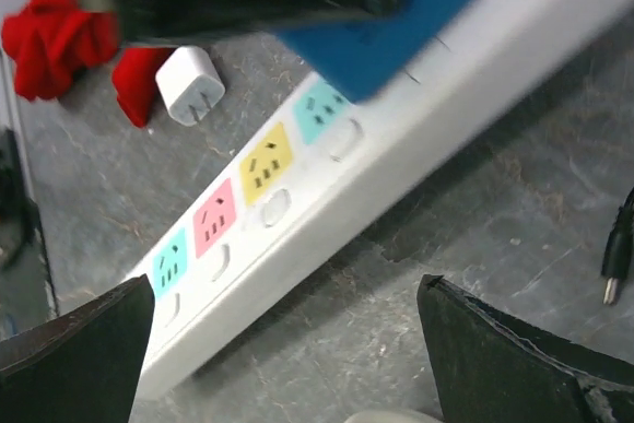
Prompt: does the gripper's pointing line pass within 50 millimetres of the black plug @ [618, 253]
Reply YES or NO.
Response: NO

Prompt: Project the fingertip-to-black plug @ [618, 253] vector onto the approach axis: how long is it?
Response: 21 millimetres

